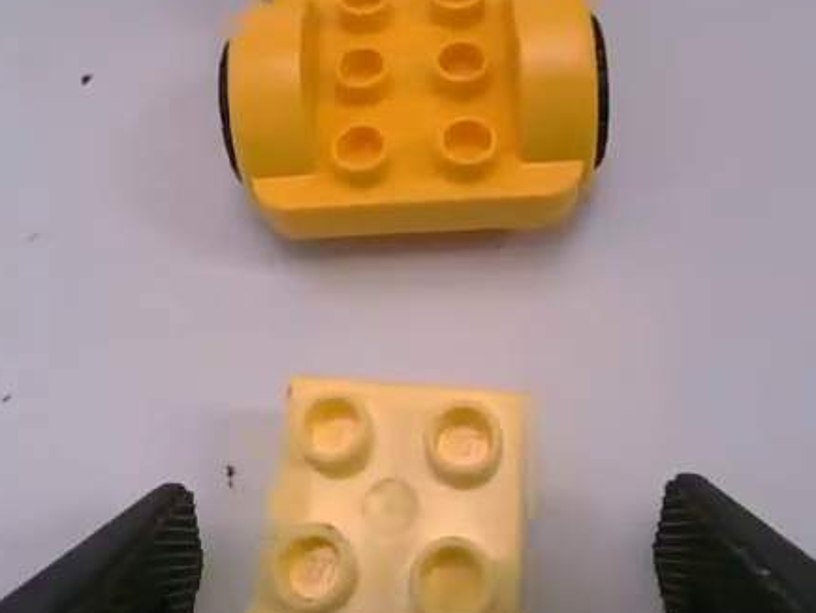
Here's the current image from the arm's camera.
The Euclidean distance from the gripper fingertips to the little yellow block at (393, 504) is 10 millimeters.
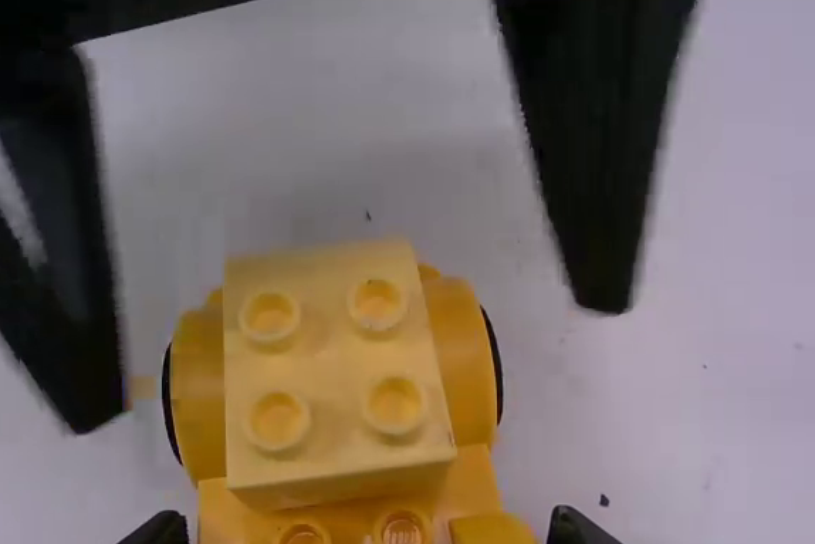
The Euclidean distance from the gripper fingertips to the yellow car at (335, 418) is 29 millimeters.
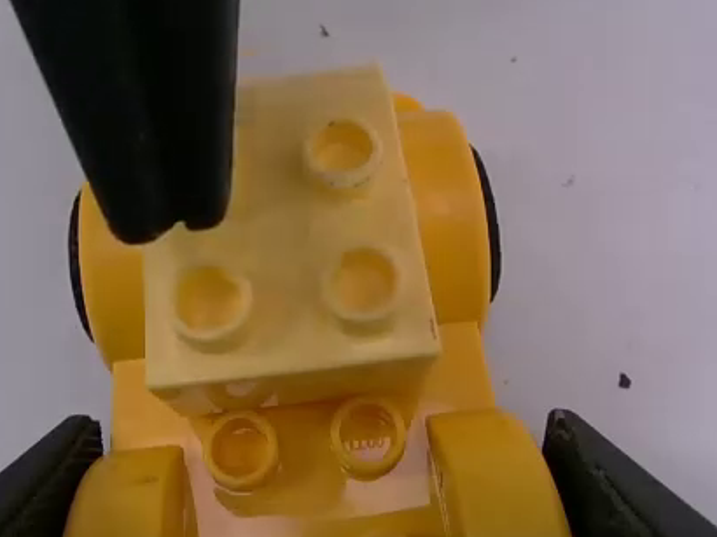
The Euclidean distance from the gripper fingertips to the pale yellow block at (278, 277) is 31 millimeters.
